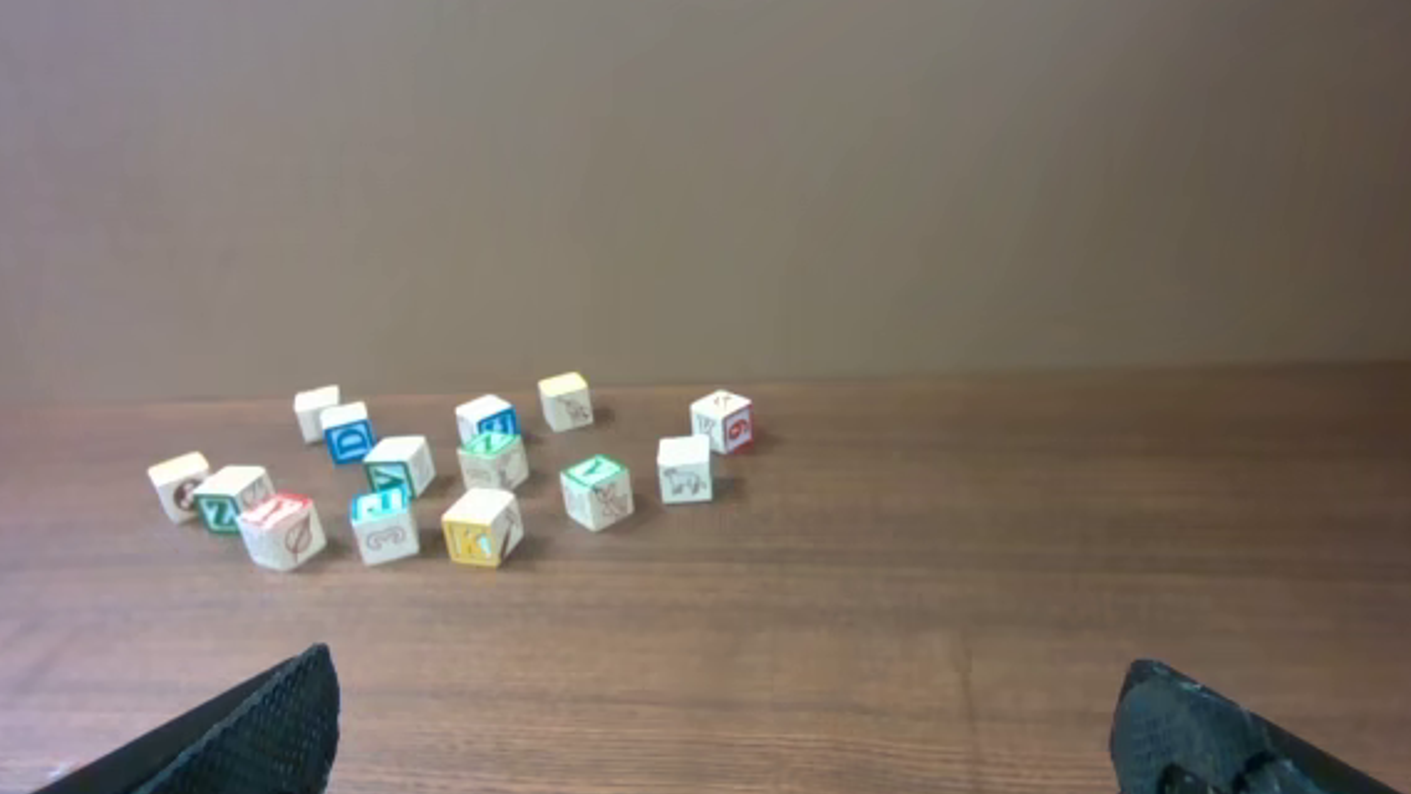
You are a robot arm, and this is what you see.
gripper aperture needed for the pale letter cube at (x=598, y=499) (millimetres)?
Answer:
about 36 millimetres
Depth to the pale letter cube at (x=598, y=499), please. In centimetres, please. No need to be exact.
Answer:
about 47 centimetres
